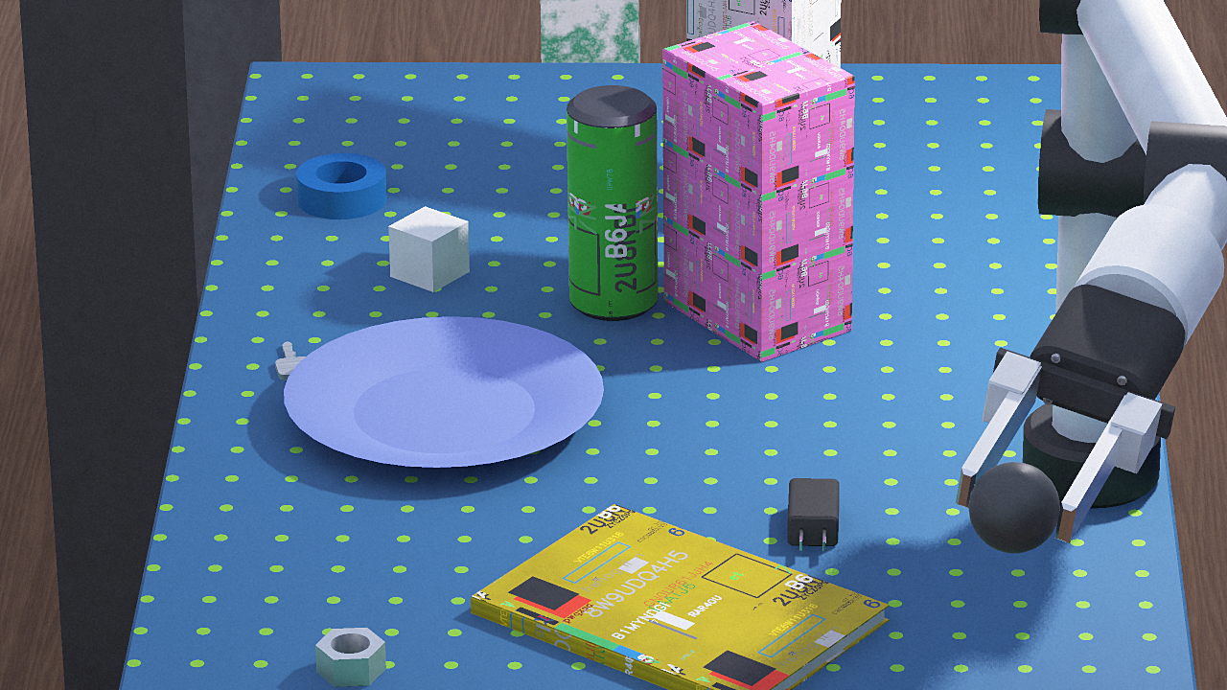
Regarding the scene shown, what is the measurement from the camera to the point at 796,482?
3036 mm

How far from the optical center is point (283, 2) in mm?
5948

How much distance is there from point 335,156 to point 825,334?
37.1cm

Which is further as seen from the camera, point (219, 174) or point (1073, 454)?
point (219, 174)

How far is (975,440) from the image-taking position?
3117mm

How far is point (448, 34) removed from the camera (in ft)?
19.259

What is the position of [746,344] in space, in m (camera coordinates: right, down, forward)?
(0.078, 0.000, 3.211)

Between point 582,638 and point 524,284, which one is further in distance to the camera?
point 524,284

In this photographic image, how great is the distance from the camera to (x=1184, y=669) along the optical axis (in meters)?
2.891

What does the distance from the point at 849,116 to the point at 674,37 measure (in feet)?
8.836

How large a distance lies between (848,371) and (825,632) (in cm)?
31.8

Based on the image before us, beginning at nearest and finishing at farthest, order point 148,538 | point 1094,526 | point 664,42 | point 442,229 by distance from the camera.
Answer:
1. point 1094,526
2. point 442,229
3. point 148,538
4. point 664,42

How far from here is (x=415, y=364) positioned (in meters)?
3.194

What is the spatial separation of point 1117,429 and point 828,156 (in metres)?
0.605

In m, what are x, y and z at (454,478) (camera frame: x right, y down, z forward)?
(-0.090, 0.076, 3.083)

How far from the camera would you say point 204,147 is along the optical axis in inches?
172.74

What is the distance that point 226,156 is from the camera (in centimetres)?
456.3
